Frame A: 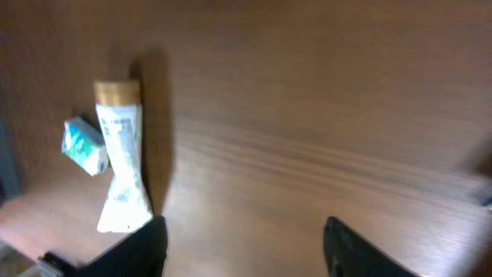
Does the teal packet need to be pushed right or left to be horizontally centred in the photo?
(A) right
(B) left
A
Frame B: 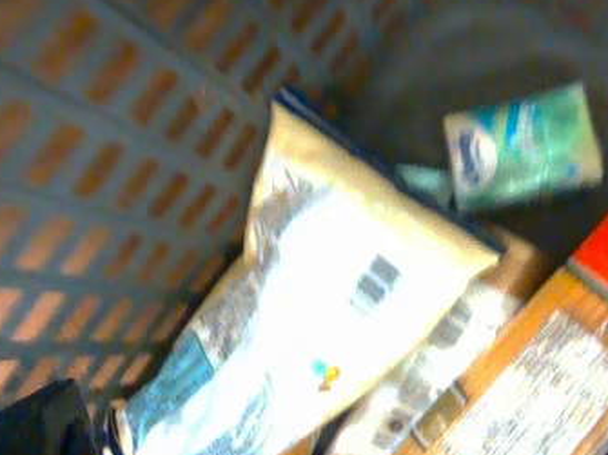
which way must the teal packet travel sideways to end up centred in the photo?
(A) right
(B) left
B
